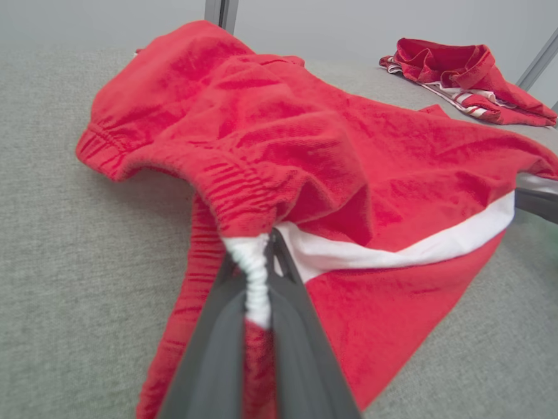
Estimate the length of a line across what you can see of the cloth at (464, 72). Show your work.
Actual size ≈ 25.0 cm
Endpoints: (400, 39), (555, 121)
Apparent size = sqrt((555 - 400)^2 + (121 - 39)^2) = 175 px
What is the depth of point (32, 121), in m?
0.18
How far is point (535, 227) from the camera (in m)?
0.23
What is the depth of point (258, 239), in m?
0.09
